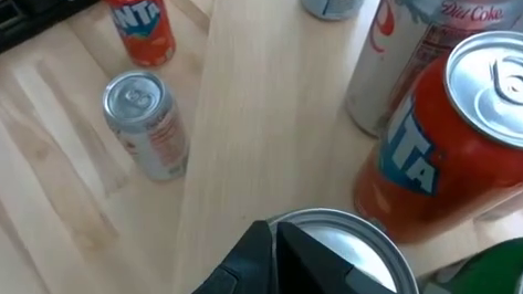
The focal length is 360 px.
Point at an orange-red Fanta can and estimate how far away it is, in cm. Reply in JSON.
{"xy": [469, 127], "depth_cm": 13.0}
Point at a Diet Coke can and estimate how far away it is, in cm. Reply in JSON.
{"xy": [425, 28], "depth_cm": 17.0}
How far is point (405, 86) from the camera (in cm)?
20.5
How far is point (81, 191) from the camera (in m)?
0.41
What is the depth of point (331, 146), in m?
0.26
